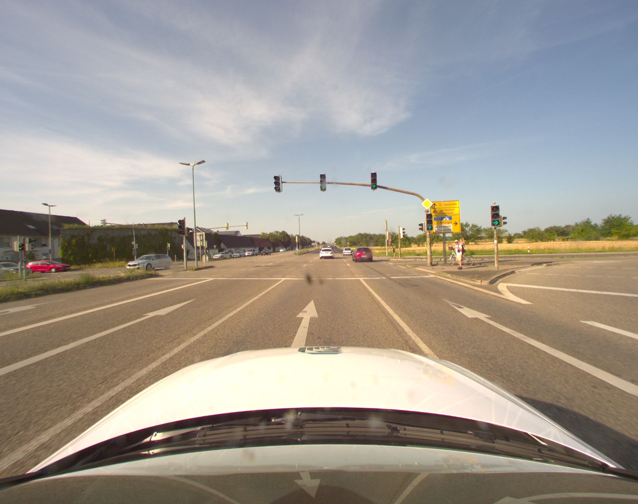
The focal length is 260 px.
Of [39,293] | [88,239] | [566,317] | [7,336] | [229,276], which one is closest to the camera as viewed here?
[7,336]

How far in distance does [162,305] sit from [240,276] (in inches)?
294

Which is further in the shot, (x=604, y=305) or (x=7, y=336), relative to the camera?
(x=604, y=305)

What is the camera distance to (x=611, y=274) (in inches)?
522

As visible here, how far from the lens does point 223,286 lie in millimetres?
10892

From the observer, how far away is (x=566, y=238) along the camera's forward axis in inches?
2635

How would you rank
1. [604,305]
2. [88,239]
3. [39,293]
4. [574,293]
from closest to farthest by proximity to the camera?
[604,305]
[574,293]
[39,293]
[88,239]

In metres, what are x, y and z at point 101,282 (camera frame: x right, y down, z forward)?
(-9.59, 1.32, 11.55)

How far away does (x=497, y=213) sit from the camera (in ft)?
47.0

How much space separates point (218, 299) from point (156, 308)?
1.74 metres

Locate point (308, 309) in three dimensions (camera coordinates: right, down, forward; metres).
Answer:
(-0.28, 1.42, 6.71)

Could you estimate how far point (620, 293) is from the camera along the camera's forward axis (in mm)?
8445

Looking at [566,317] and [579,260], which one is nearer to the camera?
[566,317]

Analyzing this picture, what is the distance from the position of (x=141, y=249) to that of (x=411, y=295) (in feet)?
171

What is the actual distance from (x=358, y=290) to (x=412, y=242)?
73.7 meters

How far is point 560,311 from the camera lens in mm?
6206

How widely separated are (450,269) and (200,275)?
15.2 m

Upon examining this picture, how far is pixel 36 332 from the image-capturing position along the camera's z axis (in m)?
4.94

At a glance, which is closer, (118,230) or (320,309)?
(320,309)

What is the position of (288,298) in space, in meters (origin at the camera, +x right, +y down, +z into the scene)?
(-0.97, 1.42, 8.36)

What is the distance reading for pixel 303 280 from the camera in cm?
1278

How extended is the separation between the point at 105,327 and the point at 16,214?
212ft

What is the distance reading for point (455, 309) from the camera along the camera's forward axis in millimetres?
6607
